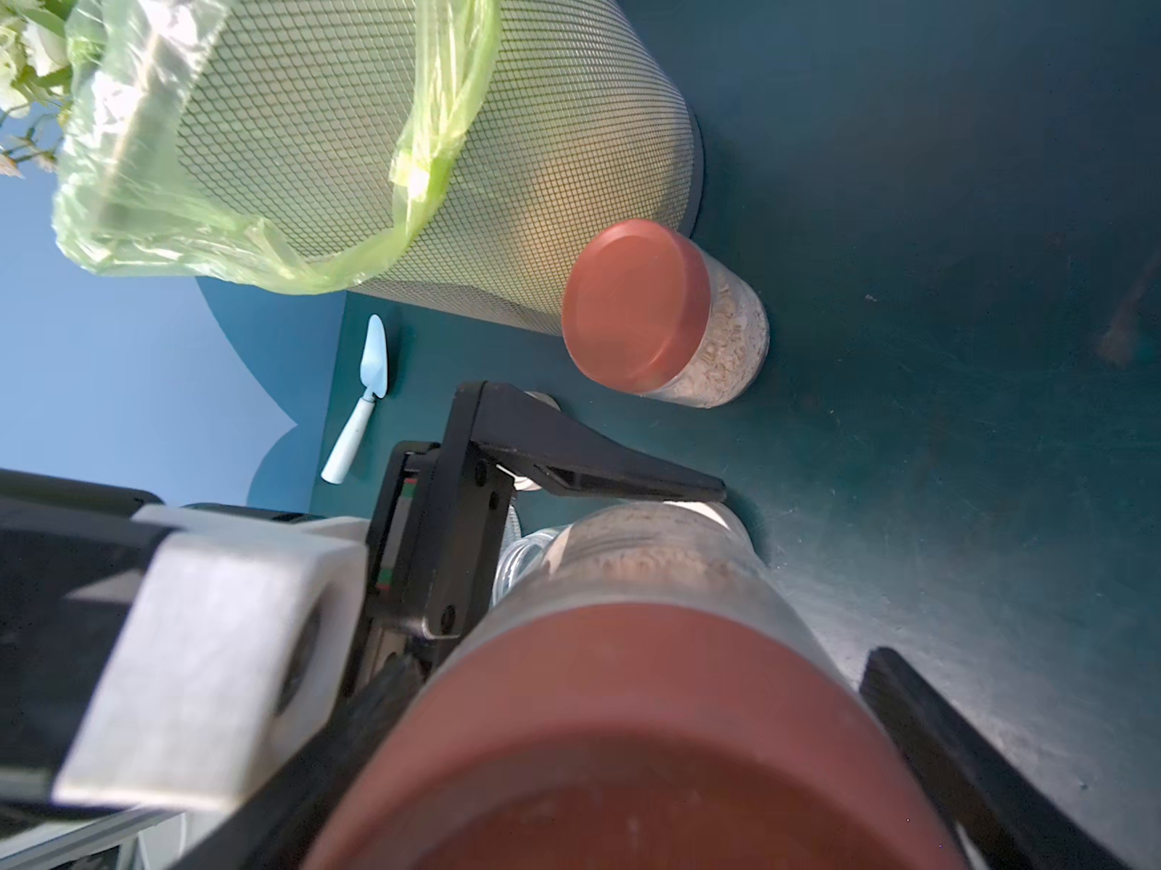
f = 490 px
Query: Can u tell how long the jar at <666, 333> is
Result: 12.3 cm.
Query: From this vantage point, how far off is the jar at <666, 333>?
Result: 22.9 cm.
